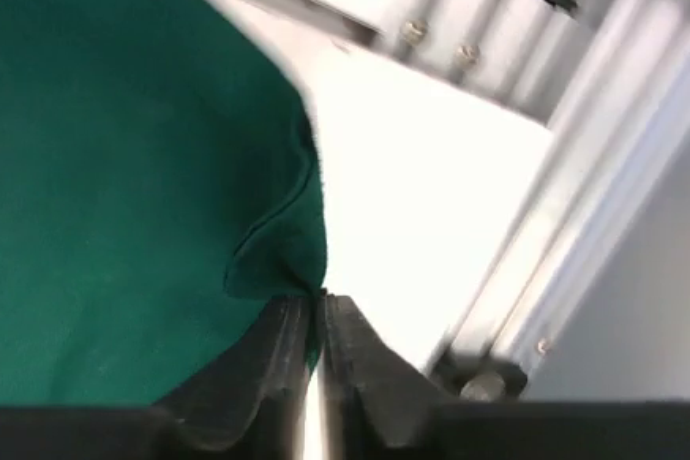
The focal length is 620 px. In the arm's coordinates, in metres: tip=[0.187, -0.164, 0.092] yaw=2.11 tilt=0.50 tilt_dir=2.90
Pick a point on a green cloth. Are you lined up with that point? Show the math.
Green cloth: pixel (67, 184)
Going straight down, the gripper lands at: (262, 235)
Offset right in the image ~ -0.049 m
Offset up in the image ~ 0.010 m
Image right, in the arm's axes = (cos(yaw), sin(yaw)) = (cos(2.11), sin(2.11)) = (-0.513, 0.858)
Image up, in the arm's axes = (-sin(yaw), cos(yaw)) = (-0.858, -0.513)
Move = offset right * image right + offset up * image up = -0.049 * (-0.513, 0.858) + 0.010 * (-0.858, -0.513) = (0.017, -0.047) m
New position = tip + move = (0.187, -0.164) + (0.017, -0.047) = (0.204, -0.211) m
Length of the move = sqrt(0.017**2 + (-0.047)**2) = 0.050 m
Lined up (within 0.02 m)? 0.050 >= 0.02, so no
